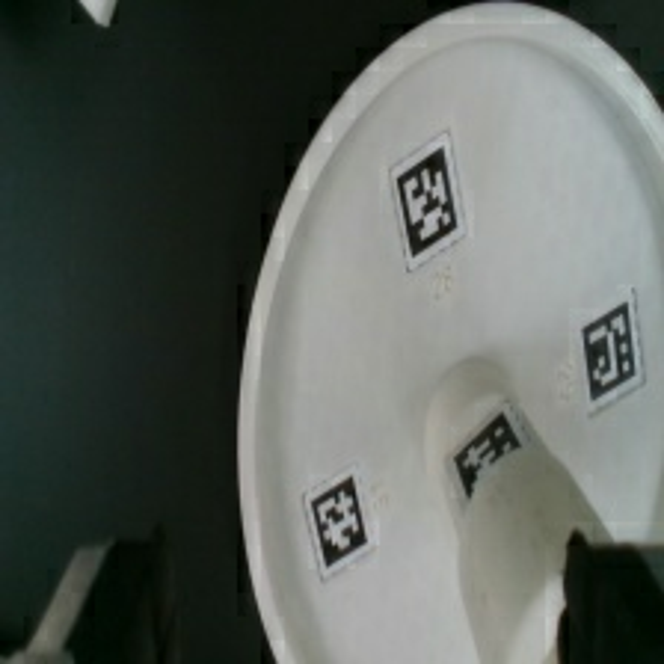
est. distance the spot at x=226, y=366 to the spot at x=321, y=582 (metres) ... 0.071
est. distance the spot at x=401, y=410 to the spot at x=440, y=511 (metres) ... 0.033
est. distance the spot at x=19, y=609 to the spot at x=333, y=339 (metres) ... 0.162
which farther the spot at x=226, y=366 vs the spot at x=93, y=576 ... spot at x=226, y=366
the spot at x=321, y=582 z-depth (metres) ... 0.217
